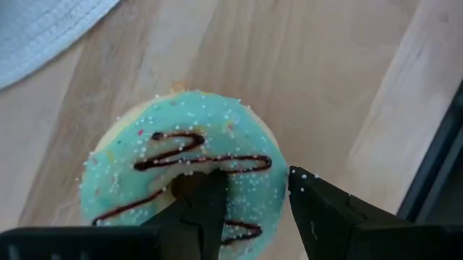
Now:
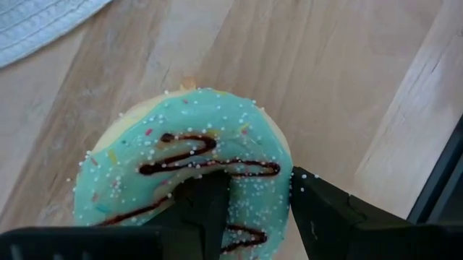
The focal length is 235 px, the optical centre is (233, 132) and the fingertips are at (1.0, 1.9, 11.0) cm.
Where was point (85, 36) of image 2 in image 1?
[83, 50]
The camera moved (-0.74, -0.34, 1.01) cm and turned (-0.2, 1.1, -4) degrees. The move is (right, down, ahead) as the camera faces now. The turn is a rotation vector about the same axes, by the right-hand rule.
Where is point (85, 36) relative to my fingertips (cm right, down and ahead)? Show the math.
Match in image 1: (83, 50)
Lens distortion: small
Without the rotation = (83, 50) rotated by (0.2, -1.1, 4) degrees = (83, 37)
Shift in x = 83 - 85 = -2 px, too small to triangulate
Depth by eye ≈ 9.0 cm
Right of the camera = (x - centre x) · depth / focal length = (85 - 233) · 9.0 / 235 = -5.7 cm
Down from the camera = (y - centre y) · depth / focal length = (36 - 132) · 9.0 / 235 = -3.7 cm
From the fingertips = (right, down, depth) - fingertips = (-5.7, -3.7, 9.0) - (1.0, 1.9, 11.0) = (-6.7, -5.6, -2.0) cm
Between the fingers? no
